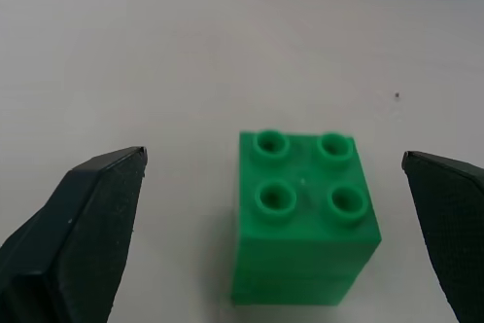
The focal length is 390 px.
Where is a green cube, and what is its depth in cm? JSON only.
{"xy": [304, 214], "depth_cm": 9.2}
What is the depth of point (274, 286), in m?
0.10
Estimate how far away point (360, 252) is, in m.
0.09
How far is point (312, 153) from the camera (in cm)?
10.6
